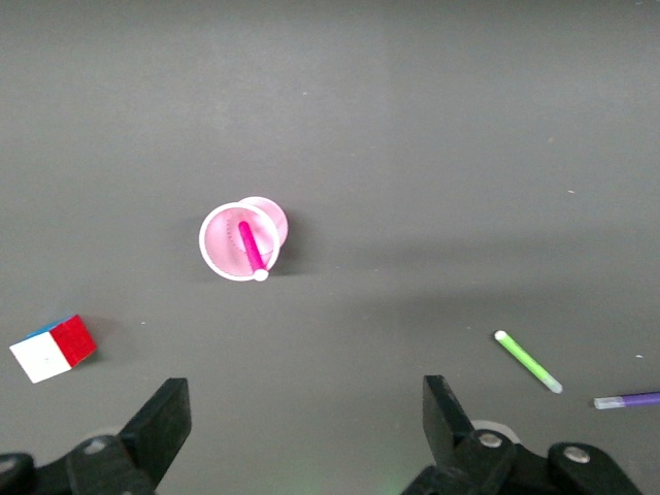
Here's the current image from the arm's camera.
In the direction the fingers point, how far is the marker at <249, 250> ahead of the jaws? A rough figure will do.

Approx. 31 centimetres

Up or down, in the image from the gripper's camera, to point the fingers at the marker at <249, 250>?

Up

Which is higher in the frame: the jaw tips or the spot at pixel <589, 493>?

The jaw tips

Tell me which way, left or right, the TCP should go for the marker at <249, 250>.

Left

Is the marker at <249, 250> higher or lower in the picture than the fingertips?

Higher

